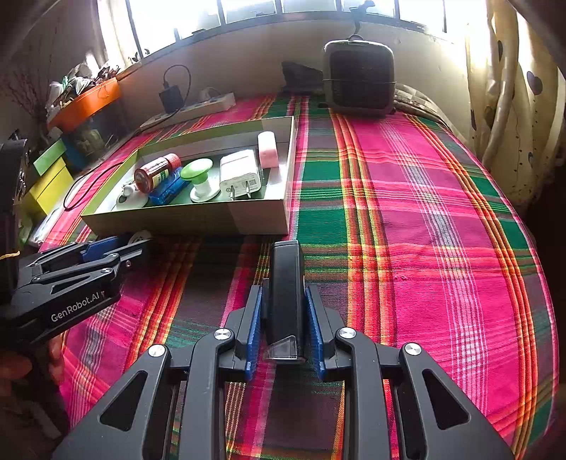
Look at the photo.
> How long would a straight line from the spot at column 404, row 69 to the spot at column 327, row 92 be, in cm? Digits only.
27.8
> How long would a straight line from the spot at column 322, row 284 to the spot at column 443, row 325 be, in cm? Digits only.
8.6
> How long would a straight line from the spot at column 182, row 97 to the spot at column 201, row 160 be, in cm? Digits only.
47.0
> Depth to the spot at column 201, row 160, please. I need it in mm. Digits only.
193
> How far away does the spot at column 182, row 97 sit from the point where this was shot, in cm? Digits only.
47.2
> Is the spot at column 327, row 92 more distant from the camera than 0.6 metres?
No
